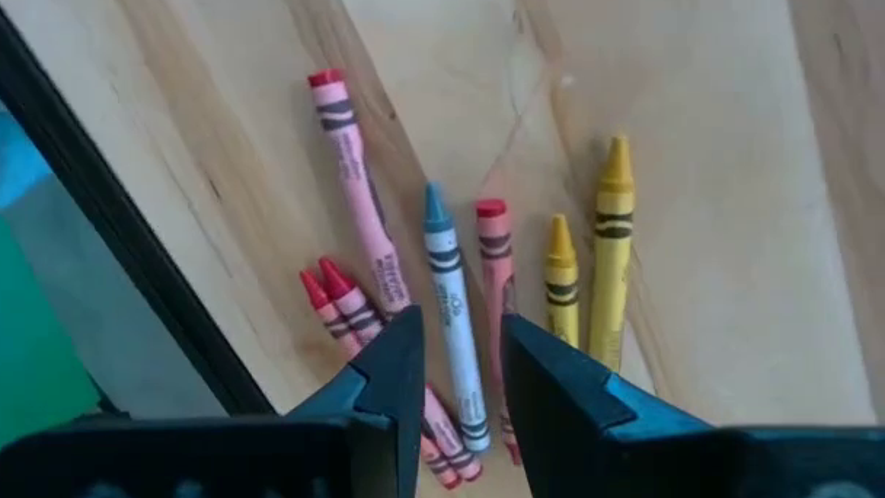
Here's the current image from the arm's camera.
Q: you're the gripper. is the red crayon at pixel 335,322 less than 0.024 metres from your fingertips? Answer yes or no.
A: no
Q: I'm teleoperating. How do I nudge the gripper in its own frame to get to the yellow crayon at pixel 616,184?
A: 0.036 metres to the right, 0.030 metres up, 0.019 metres forward
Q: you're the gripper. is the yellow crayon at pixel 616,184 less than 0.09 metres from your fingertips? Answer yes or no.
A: yes
